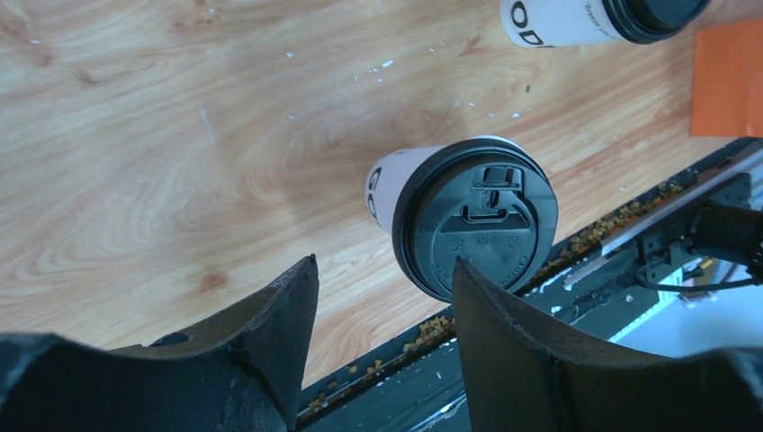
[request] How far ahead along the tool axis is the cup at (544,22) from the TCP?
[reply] 200 mm
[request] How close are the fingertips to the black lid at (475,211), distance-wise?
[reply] 64 mm
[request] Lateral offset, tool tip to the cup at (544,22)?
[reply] 111 mm right
